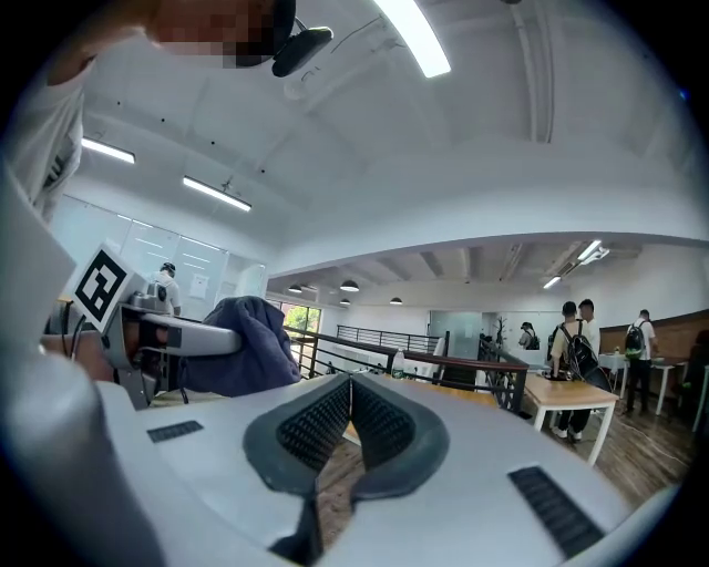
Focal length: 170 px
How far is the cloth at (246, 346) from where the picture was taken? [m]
The cloth at (246, 346) appears at a camera distance of 0.17 m.
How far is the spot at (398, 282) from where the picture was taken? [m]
The spot at (398, 282) appears at a camera distance of 6.84 m.
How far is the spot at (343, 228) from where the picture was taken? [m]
The spot at (343, 228) appears at a camera distance of 2.54 m.
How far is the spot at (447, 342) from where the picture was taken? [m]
The spot at (447, 342) appears at a camera distance of 5.58 m.
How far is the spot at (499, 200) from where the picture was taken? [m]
The spot at (499, 200) appears at a camera distance of 1.26 m.
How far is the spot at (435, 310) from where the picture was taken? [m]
The spot at (435, 310) appears at a camera distance of 6.13 m.
